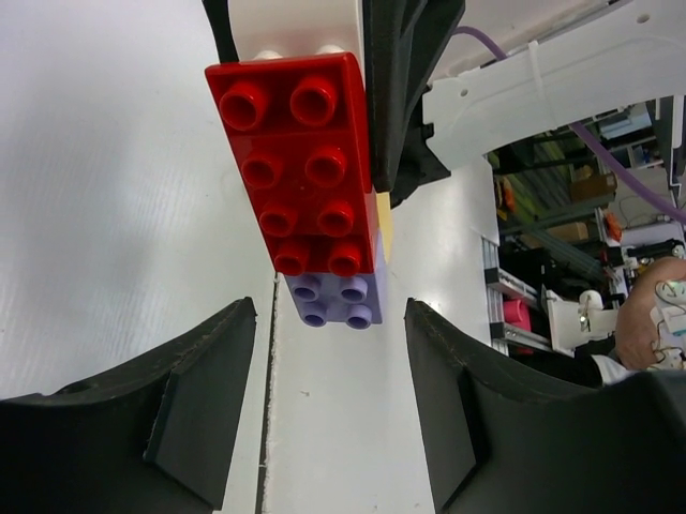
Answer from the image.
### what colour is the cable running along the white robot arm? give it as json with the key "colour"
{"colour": "purple"}

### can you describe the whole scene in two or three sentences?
two black gripper fingers point in from the bottom of the view toward a few studded toy bricks held by another gripper at the top. a white robot arm with a purple cable runs off to the right, above a plain pale surface. beyond it is a cluttered room with boxes, and part of a person shows at the right edge.

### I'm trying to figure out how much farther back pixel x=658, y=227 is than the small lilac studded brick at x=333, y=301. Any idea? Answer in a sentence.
With the small lilac studded brick at x=333, y=301 set to zero depth, pixel x=658, y=227 sits at 231.8 cm.

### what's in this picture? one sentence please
a black gripper is reaching toward some studded toy bricks, including a red one and a lilac one, held by another robot arm over a pale surface.

